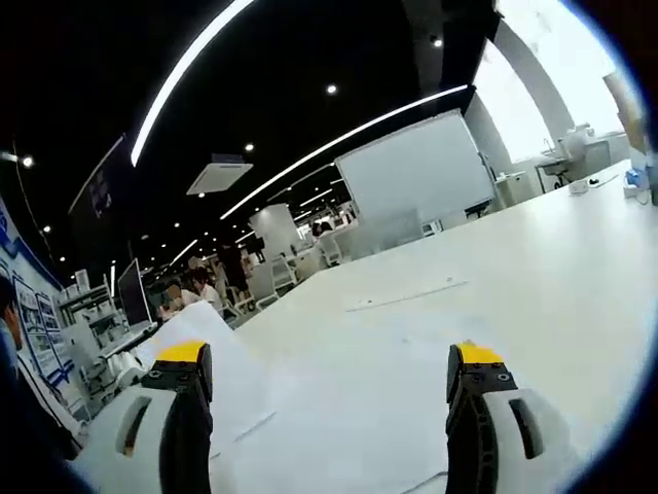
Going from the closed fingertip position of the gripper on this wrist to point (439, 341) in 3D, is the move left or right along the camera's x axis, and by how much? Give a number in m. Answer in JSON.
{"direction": "right", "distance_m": 0.143}

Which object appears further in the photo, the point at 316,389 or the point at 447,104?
the point at 447,104

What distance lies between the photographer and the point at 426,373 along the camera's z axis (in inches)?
8.30

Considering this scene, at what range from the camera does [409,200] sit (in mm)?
1249

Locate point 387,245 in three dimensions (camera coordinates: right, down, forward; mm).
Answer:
(314, -25, 1163)

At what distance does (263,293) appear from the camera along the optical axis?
2.49 m

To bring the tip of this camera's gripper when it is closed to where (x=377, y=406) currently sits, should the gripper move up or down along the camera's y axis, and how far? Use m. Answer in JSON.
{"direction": "down", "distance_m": 0.120}

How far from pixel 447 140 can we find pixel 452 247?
0.88 m

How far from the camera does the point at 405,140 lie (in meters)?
1.17

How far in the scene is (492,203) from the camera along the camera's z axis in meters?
1.18

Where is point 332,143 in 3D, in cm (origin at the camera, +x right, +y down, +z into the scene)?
(5.2, -216.6, 402.3)

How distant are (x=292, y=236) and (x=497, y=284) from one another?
4.95 m

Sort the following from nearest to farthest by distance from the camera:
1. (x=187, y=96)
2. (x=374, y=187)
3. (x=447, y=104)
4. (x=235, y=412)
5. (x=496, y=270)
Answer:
(x=235, y=412) < (x=496, y=270) < (x=374, y=187) < (x=187, y=96) < (x=447, y=104)

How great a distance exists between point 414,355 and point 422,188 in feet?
3.87

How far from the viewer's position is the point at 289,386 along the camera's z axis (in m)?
0.29

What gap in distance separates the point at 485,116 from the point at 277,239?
5614mm

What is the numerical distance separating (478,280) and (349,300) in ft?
1.16

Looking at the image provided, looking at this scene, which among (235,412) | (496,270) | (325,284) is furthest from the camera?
(325,284)

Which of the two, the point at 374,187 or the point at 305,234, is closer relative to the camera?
the point at 374,187

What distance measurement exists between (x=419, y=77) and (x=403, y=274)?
410.2 centimetres

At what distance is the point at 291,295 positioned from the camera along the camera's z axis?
939mm

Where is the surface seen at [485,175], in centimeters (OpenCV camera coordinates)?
(100.0, -47.8, 106.0)

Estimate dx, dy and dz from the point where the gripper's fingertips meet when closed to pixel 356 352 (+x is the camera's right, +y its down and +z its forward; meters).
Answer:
(0.032, 0.114, 0.199)

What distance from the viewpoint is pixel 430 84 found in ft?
9.75

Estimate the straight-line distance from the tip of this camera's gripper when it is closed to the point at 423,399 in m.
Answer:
0.14

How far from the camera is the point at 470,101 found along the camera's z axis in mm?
3272

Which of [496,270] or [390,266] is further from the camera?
[390,266]
